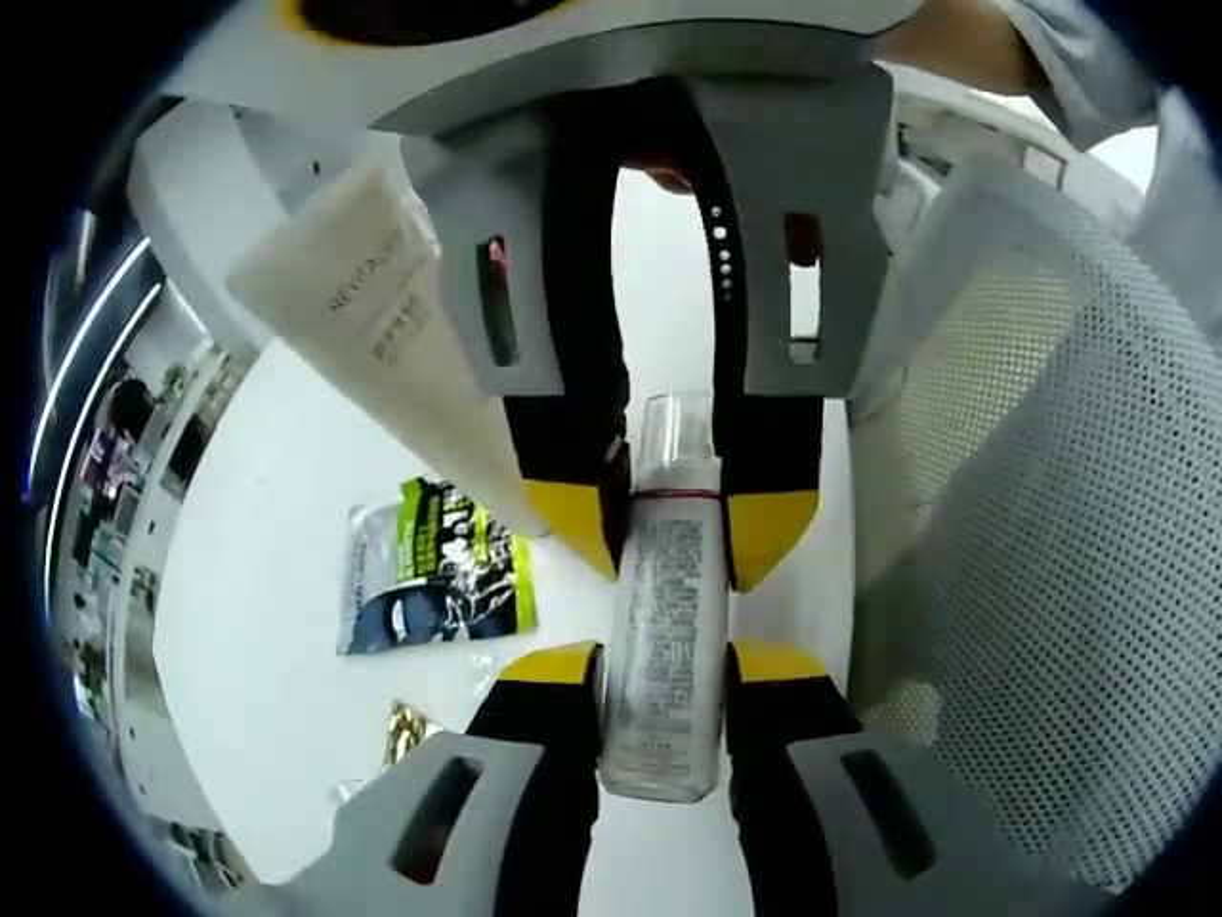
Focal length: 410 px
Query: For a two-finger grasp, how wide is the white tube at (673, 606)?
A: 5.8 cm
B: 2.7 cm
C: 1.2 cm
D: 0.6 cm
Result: B
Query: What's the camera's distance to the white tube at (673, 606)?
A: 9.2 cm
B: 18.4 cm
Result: A
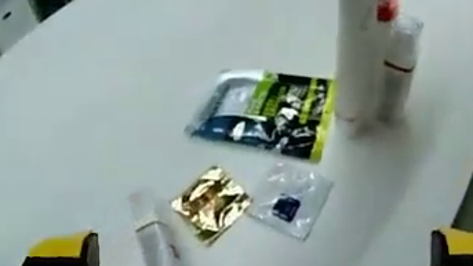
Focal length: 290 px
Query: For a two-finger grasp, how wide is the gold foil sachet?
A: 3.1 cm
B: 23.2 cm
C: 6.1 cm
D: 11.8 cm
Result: C
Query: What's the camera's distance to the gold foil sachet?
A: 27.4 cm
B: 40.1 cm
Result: A
